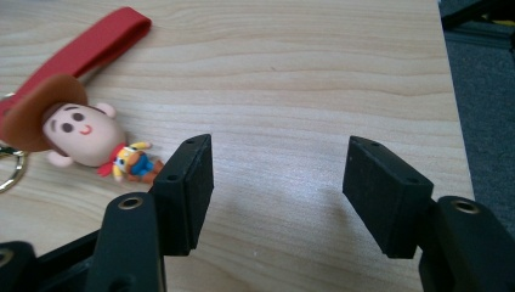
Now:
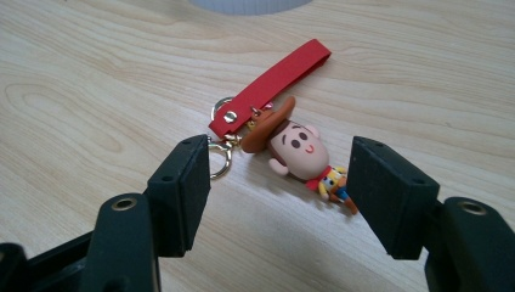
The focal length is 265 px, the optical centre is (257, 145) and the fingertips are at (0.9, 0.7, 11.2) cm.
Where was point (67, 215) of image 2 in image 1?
out of view
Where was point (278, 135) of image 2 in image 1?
[47, 122]
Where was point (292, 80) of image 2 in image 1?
[96, 55]
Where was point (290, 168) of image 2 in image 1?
[74, 157]
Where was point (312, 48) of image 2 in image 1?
[123, 16]
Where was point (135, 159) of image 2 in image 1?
out of view
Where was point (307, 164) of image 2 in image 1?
[87, 148]
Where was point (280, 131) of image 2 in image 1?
[49, 116]
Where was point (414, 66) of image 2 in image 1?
[244, 16]
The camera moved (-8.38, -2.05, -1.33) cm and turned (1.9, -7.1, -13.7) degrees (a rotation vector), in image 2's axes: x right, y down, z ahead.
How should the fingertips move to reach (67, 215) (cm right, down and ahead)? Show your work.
Match in image 1: out of view, so can't triangulate
Estimated depth: about 14.7 cm
Right of the camera = (x - centre x) * depth / focal length = (67 - 257) * 14.7 / 265 = -10.5 cm
Down from the camera = (y - centre y) * depth / focal length = (215 - 145) * 14.7 / 265 = 3.9 cm
From the fingertips = (right, down, depth) - fingertips = (-10.5, 3.9, 14.7) - (0.9, 0.7, 11.2) = (-11.4, 3.2, 3.5) cm
Would the fingertips close on that exact spot? no
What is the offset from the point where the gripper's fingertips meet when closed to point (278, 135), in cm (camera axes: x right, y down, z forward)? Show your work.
Match in image 1: (47, 122)
Lens distortion: small
Without the rotation = (47, 122) rotated by (-1.9, 7.1, 13.7) degrees = (106, 91)
Disparity in x = 106 - 278 = -172 px
Pixels from centre = 106 - 257 = -151 px
Depth = (focal length * move right - pixels from centre * move ahead) / disparity = (265 * (-8.38) - (-151) * (-1.33)) / (-172) = (-2220.7 - 200.83) / (-172) = -2421.53 / (-172) = 14.1 cm
Right of the camera = (x - centre x) * depth / focal length = (278 - 257) * 14.1 / 265 = 1.1 cm
Down from the camera = (y - centre y) * depth / focal length = (135 - 145) * 14.1 / 265 = -0.5 cm
From the fingertips = (right, down, depth) - fingertips = (1.1, -0.5, 14.1) - (0.9, 0.7, 11.2) = (0.2, -1.2, 2.9) cm
Would the fingertips close on that exact spot? no
